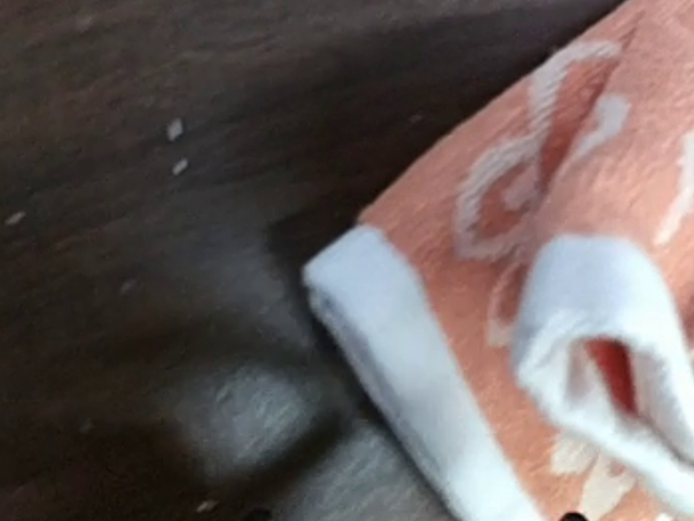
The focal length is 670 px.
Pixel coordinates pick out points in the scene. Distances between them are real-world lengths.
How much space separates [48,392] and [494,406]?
0.077m

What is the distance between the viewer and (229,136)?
106mm

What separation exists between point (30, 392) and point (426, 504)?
0.080 meters

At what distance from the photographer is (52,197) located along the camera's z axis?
9.6 cm

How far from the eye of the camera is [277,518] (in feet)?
0.389

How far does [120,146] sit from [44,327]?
0.031 metres

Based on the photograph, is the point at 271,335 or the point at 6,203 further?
the point at 271,335

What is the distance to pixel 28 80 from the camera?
0.300ft

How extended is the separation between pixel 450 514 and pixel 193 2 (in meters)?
0.112

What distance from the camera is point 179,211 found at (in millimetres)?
104

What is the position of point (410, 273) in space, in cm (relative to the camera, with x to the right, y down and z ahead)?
(1.1, 0.2, 11.1)

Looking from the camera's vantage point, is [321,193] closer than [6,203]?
No

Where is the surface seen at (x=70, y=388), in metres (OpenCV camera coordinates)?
(-0.044, 0.021, 0.100)

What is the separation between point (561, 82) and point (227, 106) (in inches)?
2.42

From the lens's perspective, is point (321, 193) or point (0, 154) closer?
point (0, 154)

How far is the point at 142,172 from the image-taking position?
10.1 cm

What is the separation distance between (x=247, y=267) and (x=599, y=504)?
0.094 meters

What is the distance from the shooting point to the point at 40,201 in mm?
95

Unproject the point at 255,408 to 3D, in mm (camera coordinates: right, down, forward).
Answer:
(-16, 26, 114)

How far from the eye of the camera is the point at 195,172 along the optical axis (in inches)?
4.12

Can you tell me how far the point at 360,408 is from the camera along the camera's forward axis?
123mm
